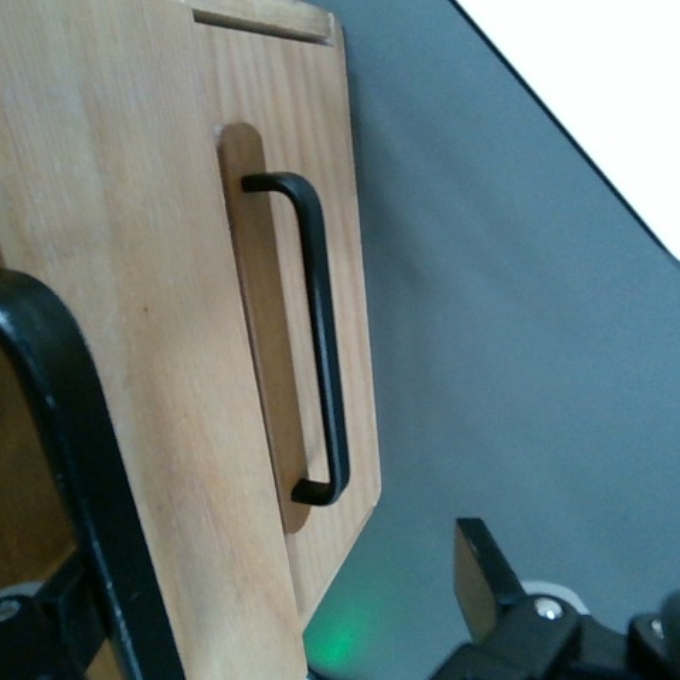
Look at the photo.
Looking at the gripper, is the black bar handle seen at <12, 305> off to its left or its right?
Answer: left
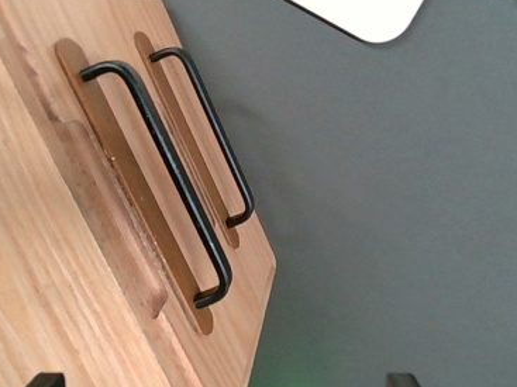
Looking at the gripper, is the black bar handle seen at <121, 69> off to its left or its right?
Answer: left
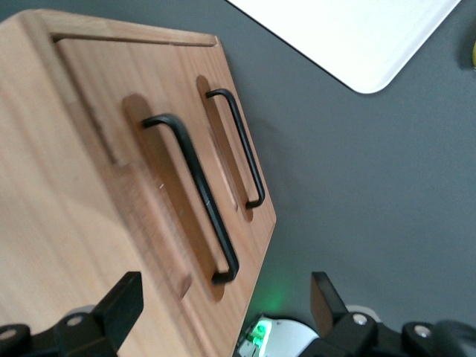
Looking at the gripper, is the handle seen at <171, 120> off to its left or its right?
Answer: left
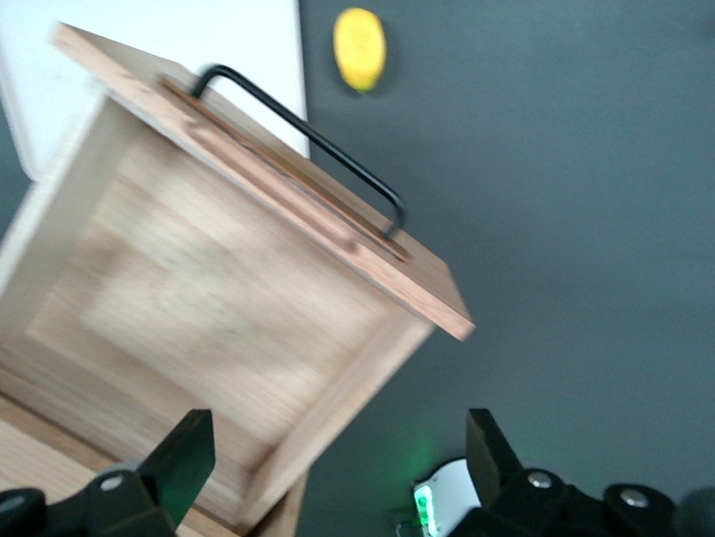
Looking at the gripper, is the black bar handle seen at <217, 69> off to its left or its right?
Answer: left
